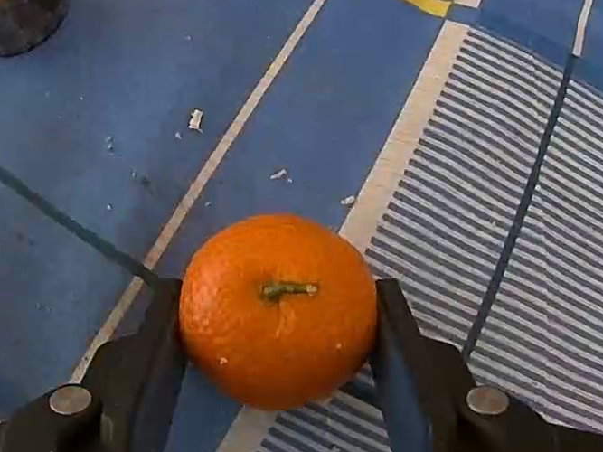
Camera-to-orange at pixel (276, 304) range (m)? No need to be exact. Answer in a sentence.
The orange at pixel (276, 304) sits about 0.09 m away.

The orange at pixel (276, 304) less wide than 0.05 m? Return a boolean.
true

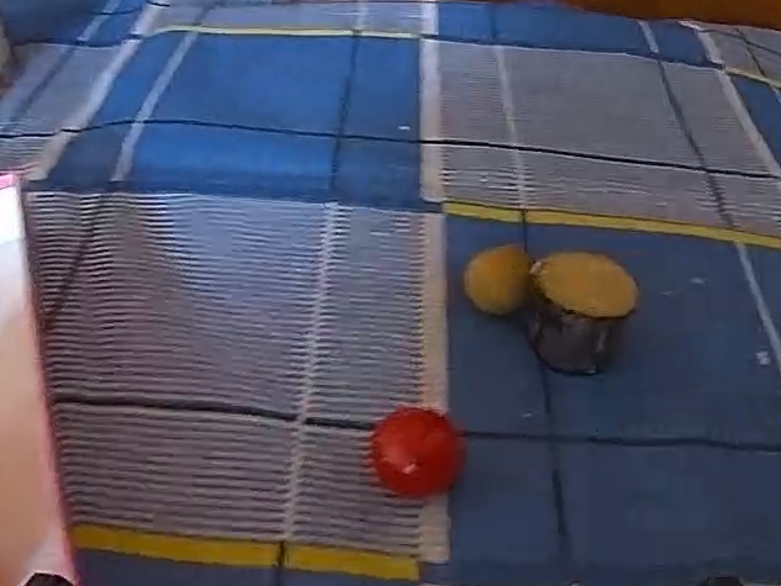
Camera-to-red fruit at pixel (413, 447) range (m)? No need to be exact. Answer in a sentence.
The red fruit at pixel (413, 447) sits about 0.20 m away.

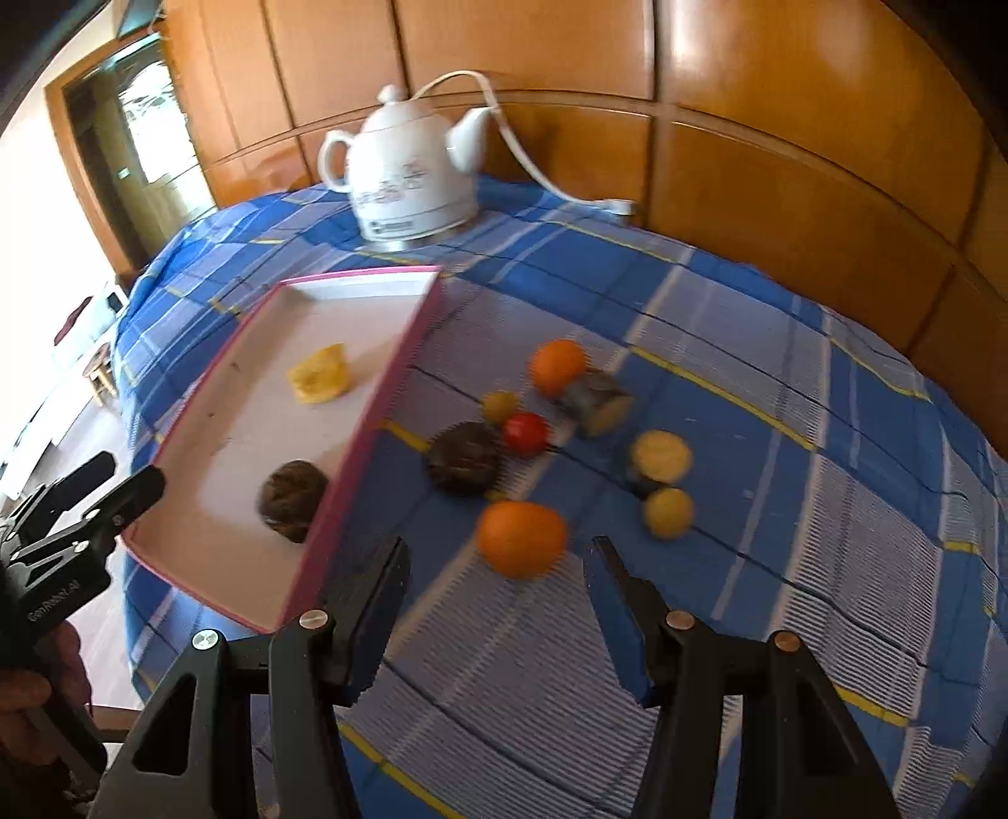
Camera-to-tray at pixel (239, 424) range (m)? No need to be exact. Answer in a sentence.
The tray at pixel (239, 424) sits about 0.26 m away.

